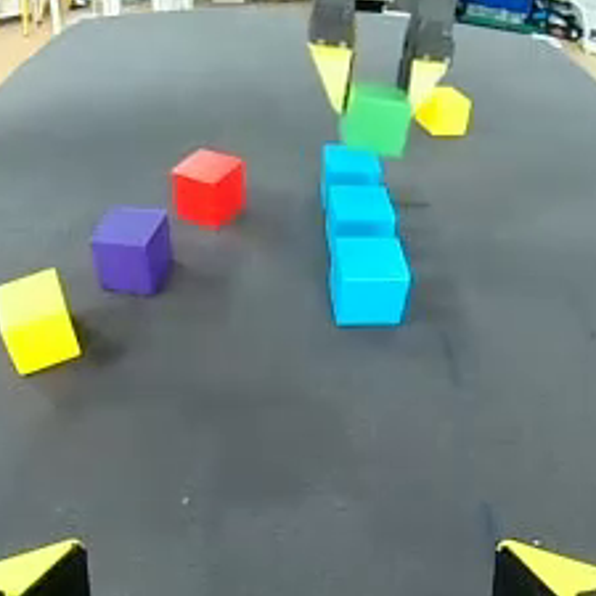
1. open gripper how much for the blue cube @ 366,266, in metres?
0.033
